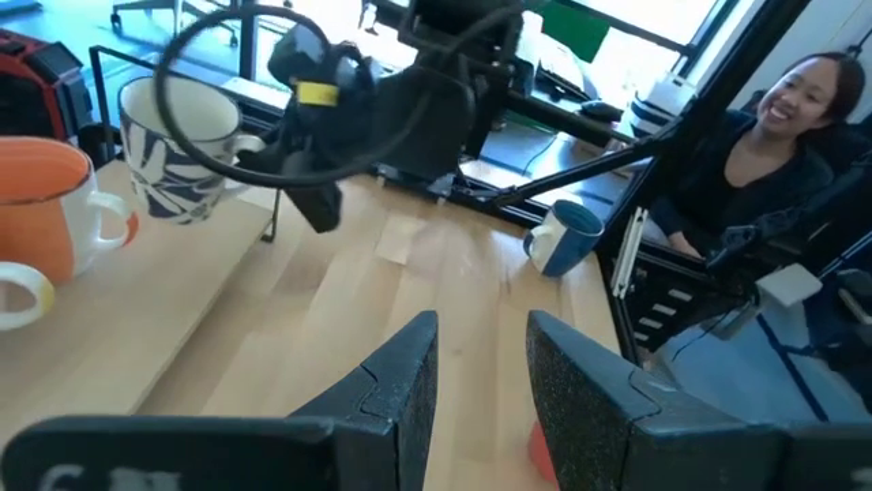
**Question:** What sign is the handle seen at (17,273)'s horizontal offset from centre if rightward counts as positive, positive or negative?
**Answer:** negative

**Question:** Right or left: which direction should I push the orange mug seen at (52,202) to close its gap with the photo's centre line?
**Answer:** right

